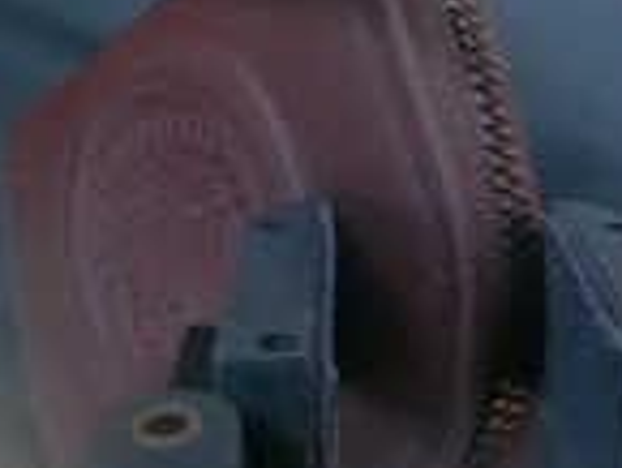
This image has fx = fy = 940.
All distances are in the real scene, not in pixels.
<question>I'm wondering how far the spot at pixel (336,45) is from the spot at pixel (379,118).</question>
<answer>Approx. 1.0 cm.</answer>
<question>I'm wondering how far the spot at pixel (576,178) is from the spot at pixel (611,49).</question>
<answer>Approx. 2.5 cm.</answer>
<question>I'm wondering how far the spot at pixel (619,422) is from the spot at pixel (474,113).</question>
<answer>Approx. 3.8 cm.</answer>
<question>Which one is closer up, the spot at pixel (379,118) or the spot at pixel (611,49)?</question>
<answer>The spot at pixel (379,118).</answer>
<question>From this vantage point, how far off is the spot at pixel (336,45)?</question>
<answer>Approx. 10.5 cm.</answer>
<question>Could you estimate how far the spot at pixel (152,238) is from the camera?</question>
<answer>Approx. 13.3 cm.</answer>
